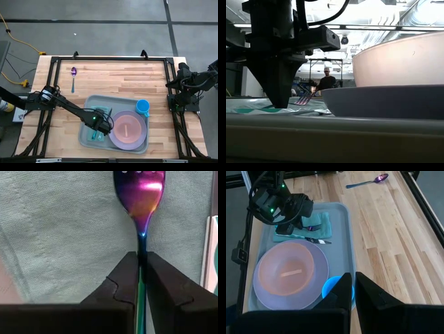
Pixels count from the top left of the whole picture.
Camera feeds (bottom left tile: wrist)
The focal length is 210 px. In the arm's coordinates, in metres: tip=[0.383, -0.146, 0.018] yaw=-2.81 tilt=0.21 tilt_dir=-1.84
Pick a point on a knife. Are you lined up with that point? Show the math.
Knife: pixel (215, 224)
Spot straight below the gripper: (139, 256)
Gap right in the image ≈ 0.042 m
Gap up in the image ≈ 0.017 m
Image right, in the arm's axes = (cos(yaw), sin(yaw)) = (cos(-2.81), sin(-2.81)) = (-0.946, -0.326)
Image up, in the arm's axes = (-sin(yaw), cos(yaw)) = (0.326, -0.946)
Move = gap right * image right + gap up * image up = 0.042 * (-0.946, -0.326) + 0.017 * (0.326, -0.946) = (-0.034, -0.030) m
Goal = tip + move = (0.383, -0.146) + (-0.034, -0.030) = (0.349, -0.176) m
Length of the move = sqrt((-0.034)^2 + (-0.030)^2) = 0.045 m
Lined up (within 0.02 m)? 0.045 >= 0.02, so no
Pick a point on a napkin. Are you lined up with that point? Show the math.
Napkin: pixel (44, 205)
Spot straight below the gripper: (139, 256)
Gap right in the image ≈ -0.051 m
Gap up in the image ≈ 0.029 m
Image right, in the arm's axes = (cos(yaw), sin(yaw)) = (cos(-2.81), sin(-2.81)) = (-0.946, -0.326)
Image up, in the arm's axes = (-sin(yaw), cos(yaw)) = (0.326, -0.946)
Move = gap right * image right + gap up * image up = -0.051 * (-0.946, -0.326) + 0.029 * (0.326, -0.946) = (0.058, -0.011) m
Goal = tip + move = (0.383, -0.146) + (0.058, -0.011) = (0.441, -0.157) m
Length of the move = sqrt(0.058^2 + (-0.011)^2) = 0.059 m
Lined up (within 0.02 m)? 0.059 >= 0.02, so no
